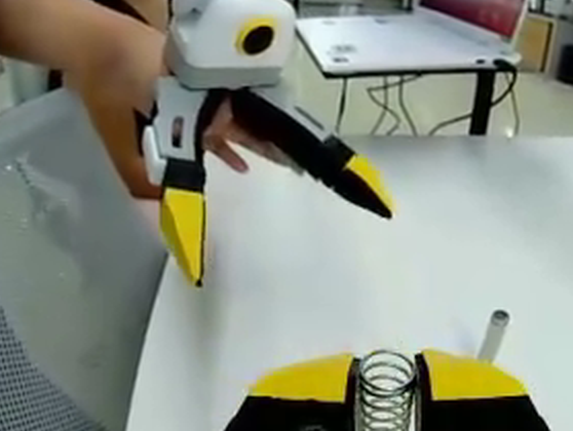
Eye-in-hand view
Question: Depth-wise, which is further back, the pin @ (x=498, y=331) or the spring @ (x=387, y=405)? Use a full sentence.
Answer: Ranking the pin @ (x=498, y=331) and the spring @ (x=387, y=405) by depth, the farther comes out as the pin.

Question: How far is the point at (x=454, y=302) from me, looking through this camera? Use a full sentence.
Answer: From the lens, the point at (x=454, y=302) is about 33.1 centimetres away.

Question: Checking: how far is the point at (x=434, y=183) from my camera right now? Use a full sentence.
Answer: From the viewpoint of this photo, the point at (x=434, y=183) is 51.5 centimetres away.

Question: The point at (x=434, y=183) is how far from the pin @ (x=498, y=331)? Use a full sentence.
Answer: The direct distance between the pin @ (x=498, y=331) and the point at (x=434, y=183) works out to 30.3 centimetres.

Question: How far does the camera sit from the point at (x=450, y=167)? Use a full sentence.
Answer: Looking through the camera, the point at (x=450, y=167) is about 55.1 centimetres away.

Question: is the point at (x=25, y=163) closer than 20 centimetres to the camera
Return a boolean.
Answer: False

